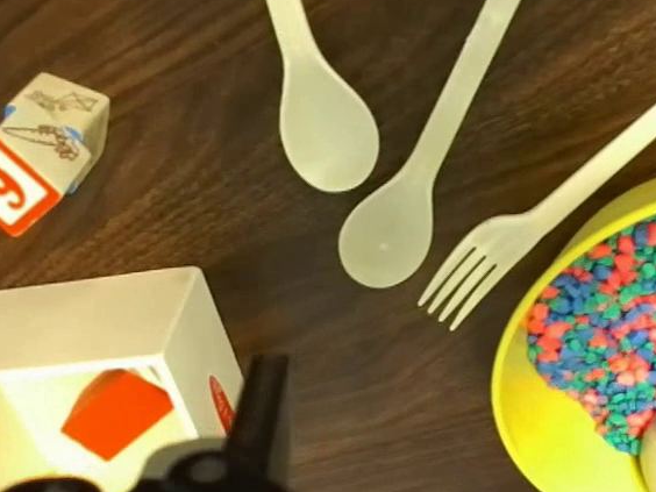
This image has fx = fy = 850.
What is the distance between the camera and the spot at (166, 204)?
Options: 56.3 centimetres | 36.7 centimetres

36.7 centimetres

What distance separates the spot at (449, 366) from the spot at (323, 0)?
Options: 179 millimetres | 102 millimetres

179 millimetres

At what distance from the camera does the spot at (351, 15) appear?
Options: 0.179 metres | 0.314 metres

0.314 metres

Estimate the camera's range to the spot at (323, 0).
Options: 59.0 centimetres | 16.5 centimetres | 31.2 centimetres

31.2 centimetres

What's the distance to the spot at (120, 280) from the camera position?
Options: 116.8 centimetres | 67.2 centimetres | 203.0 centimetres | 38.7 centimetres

38.7 centimetres

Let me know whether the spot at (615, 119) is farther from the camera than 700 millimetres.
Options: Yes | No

No

